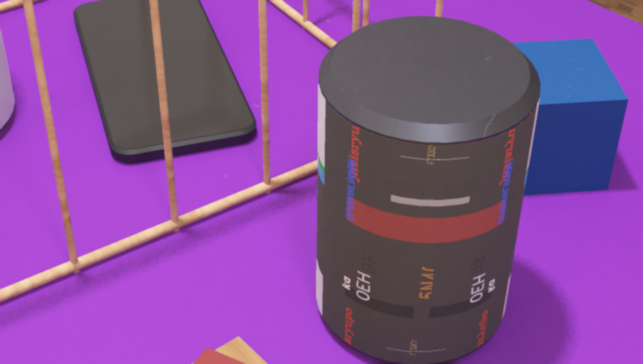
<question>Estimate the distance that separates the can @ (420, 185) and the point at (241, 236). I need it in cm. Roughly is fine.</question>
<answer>13 centimeters</answer>
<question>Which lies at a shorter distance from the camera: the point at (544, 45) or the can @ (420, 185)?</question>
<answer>the can @ (420, 185)</answer>
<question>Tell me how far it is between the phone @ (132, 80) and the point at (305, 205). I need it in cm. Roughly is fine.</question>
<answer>12 centimeters</answer>
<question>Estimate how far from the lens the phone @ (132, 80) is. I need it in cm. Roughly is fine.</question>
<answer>54 centimeters</answer>
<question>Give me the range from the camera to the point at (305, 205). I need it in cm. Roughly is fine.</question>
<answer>48 centimeters</answer>
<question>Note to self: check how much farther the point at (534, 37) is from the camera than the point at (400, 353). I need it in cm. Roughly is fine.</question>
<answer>19 centimeters</answer>
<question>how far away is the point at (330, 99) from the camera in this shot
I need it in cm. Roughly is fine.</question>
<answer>35 centimeters</answer>
